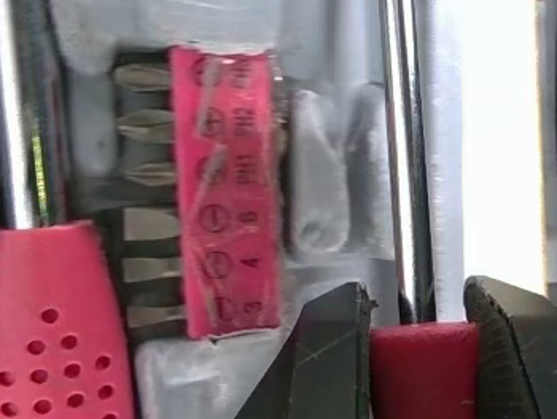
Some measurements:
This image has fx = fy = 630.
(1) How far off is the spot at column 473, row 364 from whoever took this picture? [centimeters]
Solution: about 8.2 cm
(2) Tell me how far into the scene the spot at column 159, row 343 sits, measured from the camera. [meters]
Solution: about 0.105 m
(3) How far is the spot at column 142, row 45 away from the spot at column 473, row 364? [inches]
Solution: about 2.7 in
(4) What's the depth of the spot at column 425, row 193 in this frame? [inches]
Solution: about 4.3 in
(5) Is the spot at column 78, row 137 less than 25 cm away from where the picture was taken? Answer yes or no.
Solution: yes
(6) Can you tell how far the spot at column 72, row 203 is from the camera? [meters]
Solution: about 0.103 m
